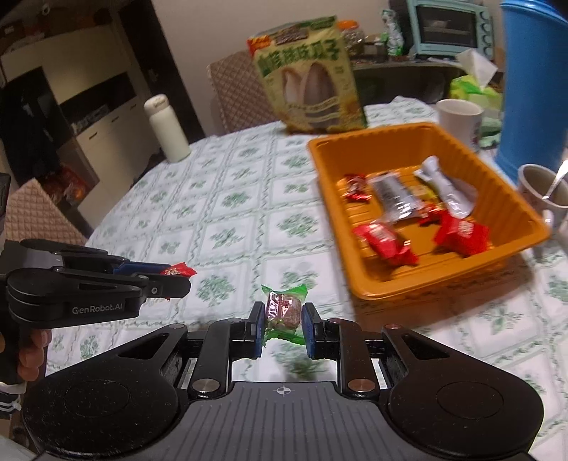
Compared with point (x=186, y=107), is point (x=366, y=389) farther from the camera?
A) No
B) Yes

A) No

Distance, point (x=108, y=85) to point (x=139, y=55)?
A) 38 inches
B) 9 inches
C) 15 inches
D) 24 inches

D) 24 inches

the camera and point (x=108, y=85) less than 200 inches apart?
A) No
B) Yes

B) Yes

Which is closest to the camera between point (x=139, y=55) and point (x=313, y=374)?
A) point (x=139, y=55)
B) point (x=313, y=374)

B) point (x=313, y=374)

